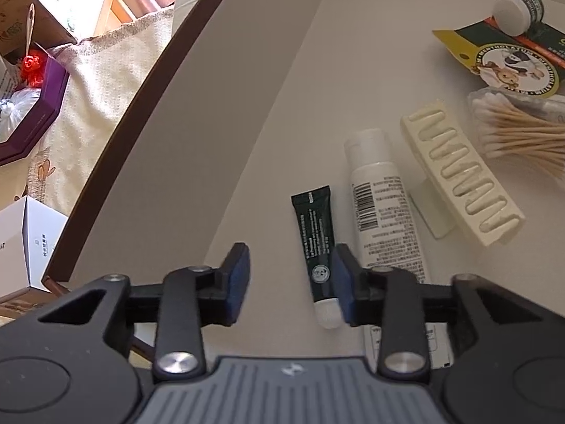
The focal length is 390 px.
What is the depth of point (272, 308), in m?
0.216
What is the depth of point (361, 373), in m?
0.057
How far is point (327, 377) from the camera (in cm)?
5.7
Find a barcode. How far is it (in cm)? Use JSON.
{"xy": [364, 203], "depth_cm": 21.0}
